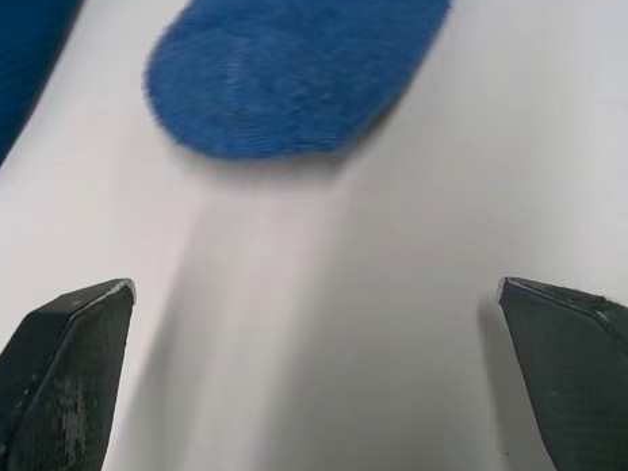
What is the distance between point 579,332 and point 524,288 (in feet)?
0.05

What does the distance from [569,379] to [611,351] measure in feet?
0.04

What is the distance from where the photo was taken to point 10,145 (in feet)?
0.55

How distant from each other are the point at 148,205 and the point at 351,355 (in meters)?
0.07

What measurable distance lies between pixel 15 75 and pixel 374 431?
0.513 feet

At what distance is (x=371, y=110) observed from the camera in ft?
0.42

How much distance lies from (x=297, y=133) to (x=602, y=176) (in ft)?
0.22

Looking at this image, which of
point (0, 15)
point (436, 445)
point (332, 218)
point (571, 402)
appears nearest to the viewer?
point (571, 402)

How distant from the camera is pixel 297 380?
11.7cm

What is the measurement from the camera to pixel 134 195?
0.483ft

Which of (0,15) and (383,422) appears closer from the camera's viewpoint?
(383,422)

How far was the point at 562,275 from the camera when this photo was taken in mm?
114

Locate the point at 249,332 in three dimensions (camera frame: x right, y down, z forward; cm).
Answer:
(-1.5, 2.3, 12.4)

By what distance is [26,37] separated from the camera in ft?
0.56

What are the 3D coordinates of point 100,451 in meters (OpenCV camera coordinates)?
(-0.033, 0.034, 0.080)

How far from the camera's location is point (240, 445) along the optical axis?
4.49 inches

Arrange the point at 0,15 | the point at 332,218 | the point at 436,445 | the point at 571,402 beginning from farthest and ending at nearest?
the point at 0,15 → the point at 332,218 → the point at 436,445 → the point at 571,402

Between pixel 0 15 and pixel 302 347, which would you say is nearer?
pixel 302 347

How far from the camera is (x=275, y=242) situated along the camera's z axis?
5.18 inches

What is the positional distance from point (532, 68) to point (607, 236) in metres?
0.04

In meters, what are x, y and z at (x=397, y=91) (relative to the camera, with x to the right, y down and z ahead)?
(0.020, -0.035, 0.133)

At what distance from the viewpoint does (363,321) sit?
11.9 cm

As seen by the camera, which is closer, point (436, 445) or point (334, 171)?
point (436, 445)
